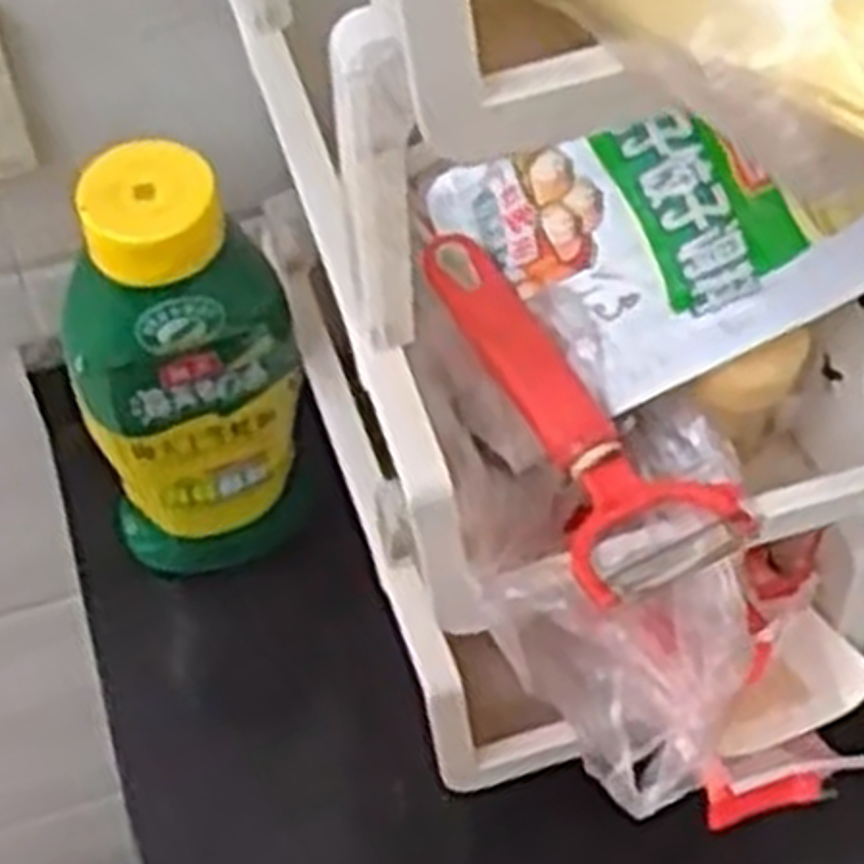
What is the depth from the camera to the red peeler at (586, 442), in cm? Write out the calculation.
Opposite edges: (433, 237), (617, 603)
Physical size across the view ≈ 14.8 cm
Size in pixels = √((617 − 433)² + (603 − 237)²) = 410 px
Focal length ≈ 1550 px
Distance = focal length × physical size ÷ size in pixels = 1550 × 14.8 ÷ 410 = 56.0 cm
